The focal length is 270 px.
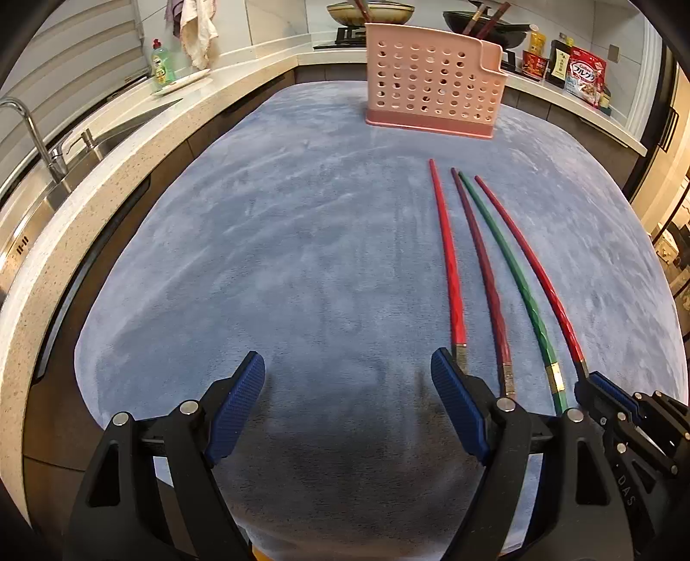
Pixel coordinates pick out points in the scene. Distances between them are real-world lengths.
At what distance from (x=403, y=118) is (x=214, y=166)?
24.5 cm

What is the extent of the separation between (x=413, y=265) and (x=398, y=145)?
0.173 m

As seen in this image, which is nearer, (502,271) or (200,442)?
(200,442)

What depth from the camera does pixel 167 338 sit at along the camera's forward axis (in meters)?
0.149

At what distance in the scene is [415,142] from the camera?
27.8 cm

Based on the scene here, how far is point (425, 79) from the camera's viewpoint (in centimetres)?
24.5

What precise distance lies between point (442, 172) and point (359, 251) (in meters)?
0.139

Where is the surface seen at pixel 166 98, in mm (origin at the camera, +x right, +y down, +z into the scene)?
(-463, -470, 444)

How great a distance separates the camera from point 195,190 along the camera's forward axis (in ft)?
0.797

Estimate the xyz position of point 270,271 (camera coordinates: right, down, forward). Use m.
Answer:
(-0.052, -0.006, 0.177)

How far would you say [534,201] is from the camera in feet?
0.725

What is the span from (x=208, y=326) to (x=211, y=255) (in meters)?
0.061

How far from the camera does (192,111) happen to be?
0.977ft

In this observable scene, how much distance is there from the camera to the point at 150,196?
10.67 inches

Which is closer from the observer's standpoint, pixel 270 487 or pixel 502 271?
pixel 270 487

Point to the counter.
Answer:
(86, 190)

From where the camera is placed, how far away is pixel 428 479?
103 millimetres

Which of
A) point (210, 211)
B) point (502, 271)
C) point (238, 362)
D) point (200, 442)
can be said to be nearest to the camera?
point (200, 442)
